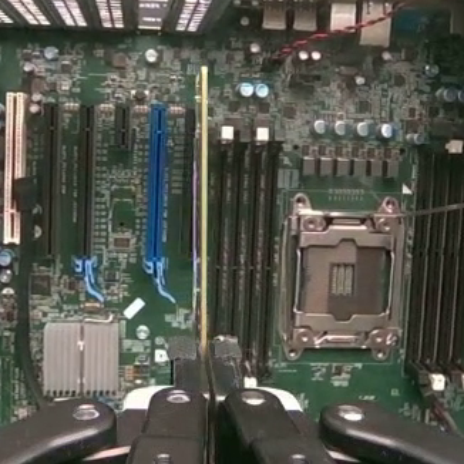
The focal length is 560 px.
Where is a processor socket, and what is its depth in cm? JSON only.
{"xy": [342, 272], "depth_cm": 34.1}
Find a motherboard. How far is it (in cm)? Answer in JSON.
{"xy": [333, 150], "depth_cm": 33.8}
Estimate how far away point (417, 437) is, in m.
0.095
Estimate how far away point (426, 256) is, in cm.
34.4
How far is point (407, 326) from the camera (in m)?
0.349
